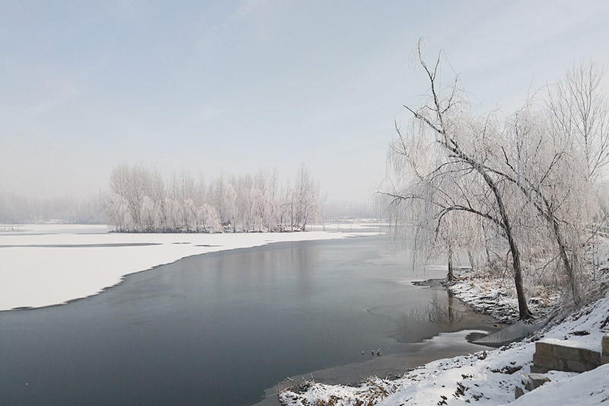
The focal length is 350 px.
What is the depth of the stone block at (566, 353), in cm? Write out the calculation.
Endpoints: (553, 351), (583, 356)
Physical size ~ 34.5 cm
Apparent size = sqrt((583 - 553)**2 + (356 - 351)**2) = 30 px
Depth = focal length * physical size / apparent size = 350 * 34.5 / 30 = 402.5 cm
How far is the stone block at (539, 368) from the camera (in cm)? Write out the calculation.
Endpoints: (530, 367), (548, 370)
Physical size ~ 22.7 cm
Apparent size = sqrt((548 - 530)**2 + (370 - 367)**2) = 18 px
Depth = focal length * physical size / apparent size = 350 * 22.7 / 18 = 441.4 cm
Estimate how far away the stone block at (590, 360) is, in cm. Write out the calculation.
Endpoints: (588, 349), (588, 370)
Physical size ~ 22.9 cm
Apparent size = 370 - 349 = 21 px
Depth = focal length * physical size / apparent size = 350 * 22.9 / 21 = 381.7 cm
